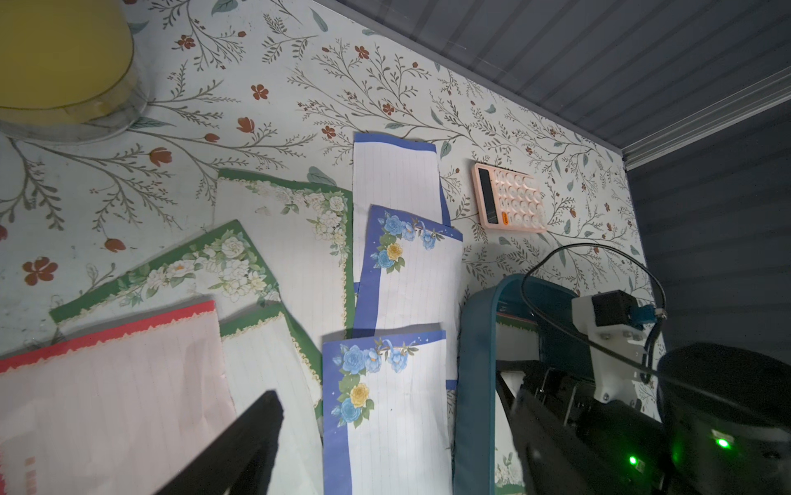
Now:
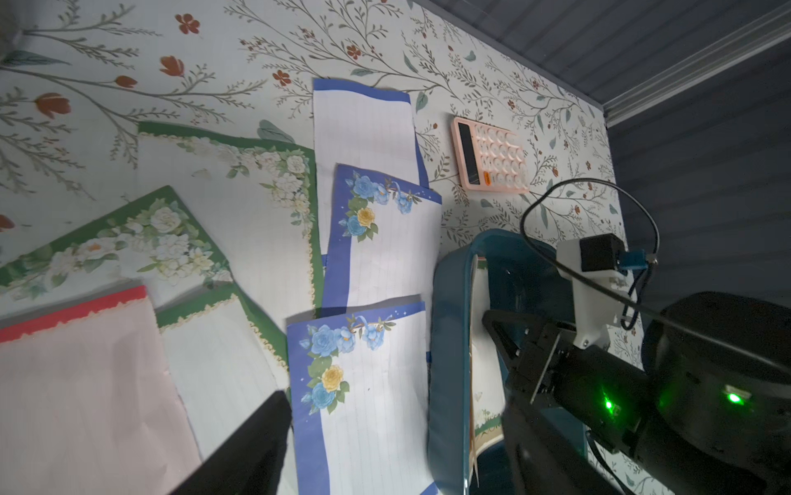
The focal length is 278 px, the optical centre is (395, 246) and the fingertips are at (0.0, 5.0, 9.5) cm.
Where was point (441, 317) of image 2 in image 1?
[469, 351]
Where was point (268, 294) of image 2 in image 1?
[308, 314]
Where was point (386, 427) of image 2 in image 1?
[406, 449]
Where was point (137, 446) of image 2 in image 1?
[197, 437]
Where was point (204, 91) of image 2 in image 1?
[268, 144]
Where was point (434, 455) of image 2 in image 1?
[461, 488]
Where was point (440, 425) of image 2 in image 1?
[466, 459]
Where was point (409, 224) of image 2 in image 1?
[432, 259]
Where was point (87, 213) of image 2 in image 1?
[176, 240]
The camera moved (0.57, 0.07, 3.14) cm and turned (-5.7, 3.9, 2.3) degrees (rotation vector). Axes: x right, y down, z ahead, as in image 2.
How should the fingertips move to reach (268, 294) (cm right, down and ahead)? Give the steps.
Same point in image 1: (308, 314)
Lens distortion: small
Without the rotation = (308, 314) rotated by (5.7, -3.9, -2.3) degrees = (291, 290)
Disparity in x = 291 − 268 = 23 px
Pixels from centre = 291 − 395 = -104 px
Depth = (focal length × move right − pixels from centre × move ahead) / disparity = (278 × 0.57 − (-104) × 3.14) / 23 = (158.46 − (-326.56)) / 23 = 485.02 / 23 = 21.1 cm
Right of the camera ≈ -9.6 cm
Down from the camera ≈ 3.4 cm
From the fingertips = (right, down, depth) − fingertips = (-9.6, 3.4, 21.1) − (0.0, 5.0, 9.5) = (-9.6, -1.6, 11.6) cm
Between the fingers? no
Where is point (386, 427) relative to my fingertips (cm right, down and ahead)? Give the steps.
Same point in image 1: (406, 449)
Lens distortion: small, but non-square pixels can throw off triangulation
Depth by eye ≈ 23.8 cm
Right of the camera ≈ -0.8 cm
Down from the camera ≈ 14.5 cm
From the fingertips = (right, down, depth) − fingertips = (-0.8, 14.5, 23.8) − (0.0, 5.0, 9.5) = (-0.8, 9.5, 14.3) cm
Between the fingers? no
